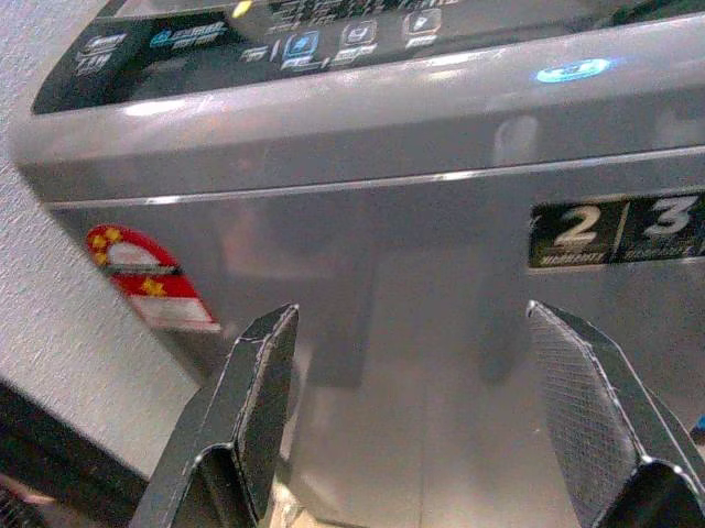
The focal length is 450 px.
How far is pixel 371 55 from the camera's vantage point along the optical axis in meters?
0.222

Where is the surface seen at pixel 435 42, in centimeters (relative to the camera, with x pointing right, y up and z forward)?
(3.8, 10.8, 21.6)

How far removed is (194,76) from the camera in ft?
0.826

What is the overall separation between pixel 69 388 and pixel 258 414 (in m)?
0.535

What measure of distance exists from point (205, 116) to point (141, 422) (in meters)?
0.521

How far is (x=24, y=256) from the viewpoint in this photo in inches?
17.73

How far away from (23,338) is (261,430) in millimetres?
487

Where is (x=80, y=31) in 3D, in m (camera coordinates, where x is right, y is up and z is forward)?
(-0.193, 0.166, 0.317)

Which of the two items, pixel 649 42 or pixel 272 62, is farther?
pixel 272 62

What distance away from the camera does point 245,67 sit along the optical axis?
24.3cm

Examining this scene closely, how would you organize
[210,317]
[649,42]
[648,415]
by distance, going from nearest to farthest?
[648,415]
[649,42]
[210,317]

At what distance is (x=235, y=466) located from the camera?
0.070 metres

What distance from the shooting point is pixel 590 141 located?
7.94 inches

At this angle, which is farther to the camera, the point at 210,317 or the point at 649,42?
the point at 210,317

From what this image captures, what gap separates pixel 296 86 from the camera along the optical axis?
22.5 centimetres

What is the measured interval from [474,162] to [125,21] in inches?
10.49

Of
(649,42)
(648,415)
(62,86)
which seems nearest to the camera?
(648,415)

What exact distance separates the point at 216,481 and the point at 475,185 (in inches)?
7.44

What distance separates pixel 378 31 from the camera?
231 millimetres

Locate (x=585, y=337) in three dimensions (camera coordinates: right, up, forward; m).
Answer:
(0.045, -0.014, 0.088)

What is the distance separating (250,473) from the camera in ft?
0.246

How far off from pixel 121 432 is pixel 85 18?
48.0cm

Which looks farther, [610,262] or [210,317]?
[210,317]
